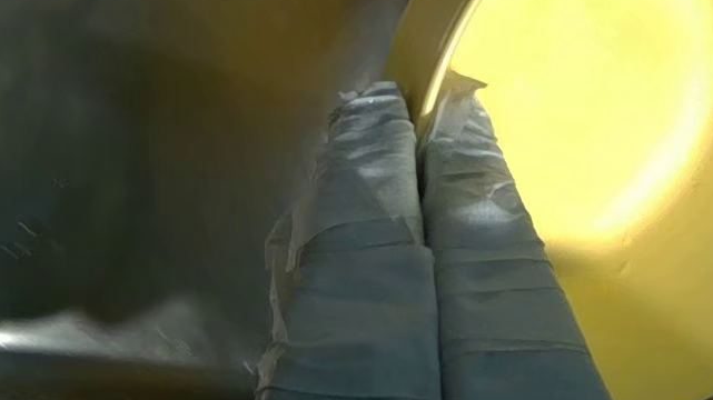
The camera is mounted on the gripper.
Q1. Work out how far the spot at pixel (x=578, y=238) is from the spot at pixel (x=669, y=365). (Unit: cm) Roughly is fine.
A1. about 4 centimeters

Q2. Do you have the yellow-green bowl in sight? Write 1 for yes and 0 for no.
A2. 1

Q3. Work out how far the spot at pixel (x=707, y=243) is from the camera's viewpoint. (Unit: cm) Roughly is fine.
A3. about 20 centimeters

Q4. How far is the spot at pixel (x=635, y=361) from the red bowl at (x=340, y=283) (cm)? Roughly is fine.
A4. not found

